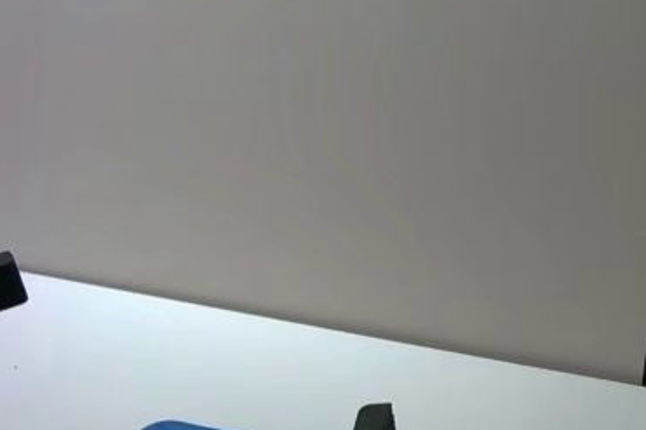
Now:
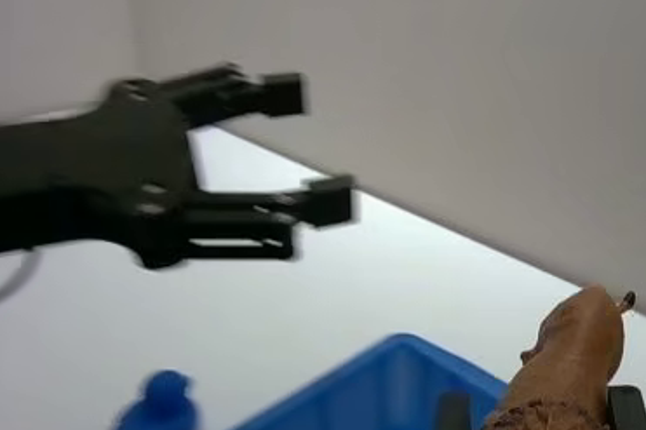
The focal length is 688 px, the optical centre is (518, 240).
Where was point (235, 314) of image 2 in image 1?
out of view
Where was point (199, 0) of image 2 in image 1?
out of view
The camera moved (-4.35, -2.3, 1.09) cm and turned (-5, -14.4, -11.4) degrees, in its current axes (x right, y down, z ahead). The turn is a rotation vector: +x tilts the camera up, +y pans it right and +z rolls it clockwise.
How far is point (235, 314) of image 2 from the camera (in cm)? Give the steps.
Match in image 1: out of view, so can't triangulate
Estimated depth ≈ 56.0 cm
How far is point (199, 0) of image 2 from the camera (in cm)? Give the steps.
Match in image 1: out of view, so can't triangulate
Estimated depth ≈ 85.5 cm
